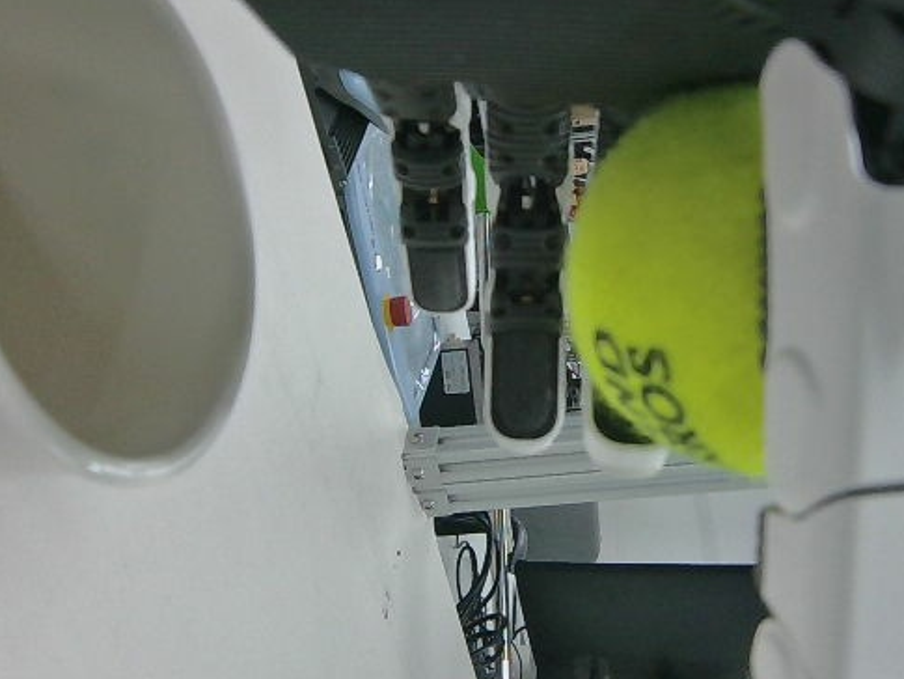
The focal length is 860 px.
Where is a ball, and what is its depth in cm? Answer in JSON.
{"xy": [679, 277], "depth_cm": 9.6}
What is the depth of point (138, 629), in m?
0.288
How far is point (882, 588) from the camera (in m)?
0.078
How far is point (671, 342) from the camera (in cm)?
9.9
